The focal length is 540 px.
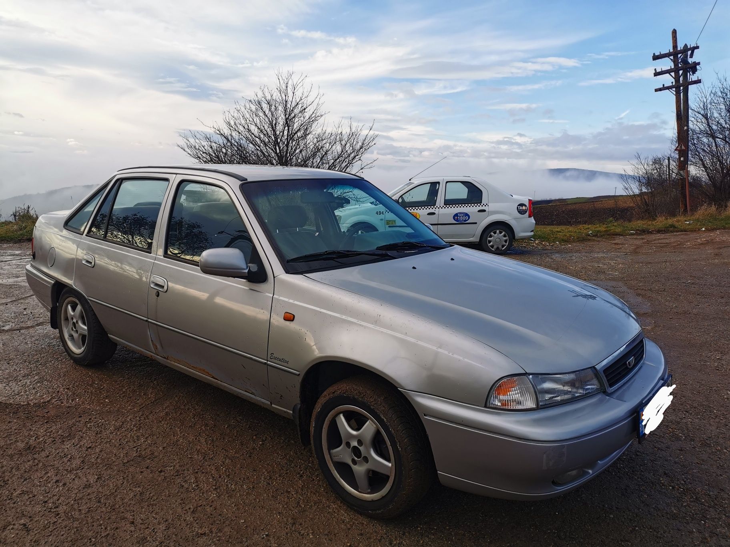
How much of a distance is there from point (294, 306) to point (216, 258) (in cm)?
50

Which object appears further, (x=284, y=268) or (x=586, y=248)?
(x=586, y=248)

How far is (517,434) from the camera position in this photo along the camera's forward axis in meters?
2.13

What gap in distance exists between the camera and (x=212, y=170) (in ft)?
11.8

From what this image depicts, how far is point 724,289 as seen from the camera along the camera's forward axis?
7.50 m

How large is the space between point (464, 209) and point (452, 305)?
9.64 metres

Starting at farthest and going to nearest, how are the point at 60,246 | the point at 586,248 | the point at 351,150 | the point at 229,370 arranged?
the point at 351,150 → the point at 586,248 → the point at 60,246 → the point at 229,370

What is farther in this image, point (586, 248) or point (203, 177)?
point (586, 248)

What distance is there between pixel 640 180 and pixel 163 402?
3694cm

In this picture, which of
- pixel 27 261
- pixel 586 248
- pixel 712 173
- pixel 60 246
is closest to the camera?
pixel 60 246

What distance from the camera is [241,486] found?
9.38ft

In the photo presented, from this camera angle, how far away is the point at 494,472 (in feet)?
7.24

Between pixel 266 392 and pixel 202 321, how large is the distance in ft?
1.95

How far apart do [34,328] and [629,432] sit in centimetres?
571

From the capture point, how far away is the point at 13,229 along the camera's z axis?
15211 mm

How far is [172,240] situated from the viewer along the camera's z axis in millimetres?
3570

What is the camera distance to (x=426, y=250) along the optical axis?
359 cm

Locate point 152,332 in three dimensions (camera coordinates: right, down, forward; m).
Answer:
(-1.41, 0.39, 3.61)

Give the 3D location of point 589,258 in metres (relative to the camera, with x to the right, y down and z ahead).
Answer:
(4.55, -0.31, 11.04)

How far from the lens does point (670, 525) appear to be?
251 centimetres

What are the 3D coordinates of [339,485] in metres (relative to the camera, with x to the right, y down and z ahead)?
(-0.12, 1.04, 2.67)

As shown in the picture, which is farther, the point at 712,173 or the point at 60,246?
the point at 712,173

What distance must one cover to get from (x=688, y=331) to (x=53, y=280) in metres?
6.01
